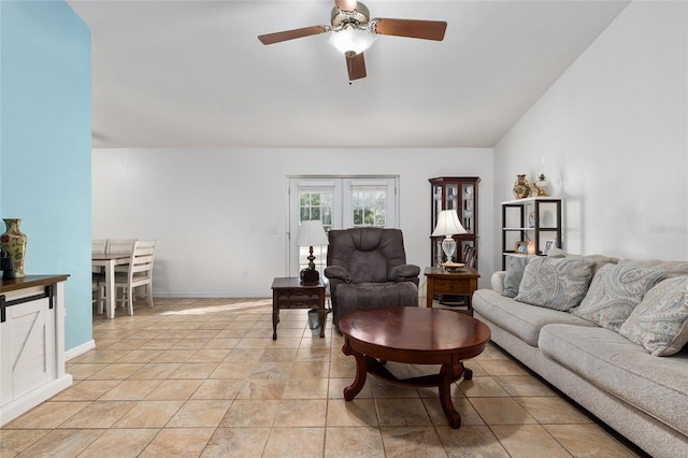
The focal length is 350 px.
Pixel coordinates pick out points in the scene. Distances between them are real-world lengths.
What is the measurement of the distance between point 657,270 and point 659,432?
1034mm

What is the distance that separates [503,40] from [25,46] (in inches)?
149

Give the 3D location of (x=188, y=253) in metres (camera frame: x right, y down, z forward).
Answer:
(-2.41, 0.37, 5.36)

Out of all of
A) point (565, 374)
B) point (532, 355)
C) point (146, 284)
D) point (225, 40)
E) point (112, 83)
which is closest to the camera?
point (565, 374)

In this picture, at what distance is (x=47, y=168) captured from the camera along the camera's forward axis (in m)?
2.60

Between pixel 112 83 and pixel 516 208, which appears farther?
pixel 516 208

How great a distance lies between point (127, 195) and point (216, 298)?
2111mm

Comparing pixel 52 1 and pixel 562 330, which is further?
pixel 52 1

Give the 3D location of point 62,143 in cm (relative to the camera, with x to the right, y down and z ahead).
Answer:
(-224, -68, 275)

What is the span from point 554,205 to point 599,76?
4.33 feet

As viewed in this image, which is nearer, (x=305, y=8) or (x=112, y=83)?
(x=305, y=8)

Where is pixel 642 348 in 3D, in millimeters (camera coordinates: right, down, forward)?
(1521, 611, 1764)

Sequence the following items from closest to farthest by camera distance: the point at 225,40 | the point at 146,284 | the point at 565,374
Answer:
the point at 565,374 < the point at 225,40 < the point at 146,284

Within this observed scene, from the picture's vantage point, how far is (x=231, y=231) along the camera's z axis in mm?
5379

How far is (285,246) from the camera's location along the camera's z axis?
539cm

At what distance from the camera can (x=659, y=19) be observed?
8.18 ft

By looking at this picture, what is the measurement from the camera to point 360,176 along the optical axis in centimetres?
543

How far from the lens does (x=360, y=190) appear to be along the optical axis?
5461mm

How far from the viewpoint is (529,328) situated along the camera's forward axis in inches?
92.3

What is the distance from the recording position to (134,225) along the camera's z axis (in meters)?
5.34

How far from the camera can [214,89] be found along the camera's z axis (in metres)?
3.91

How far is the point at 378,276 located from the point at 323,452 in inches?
93.6

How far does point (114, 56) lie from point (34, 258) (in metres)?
2.04
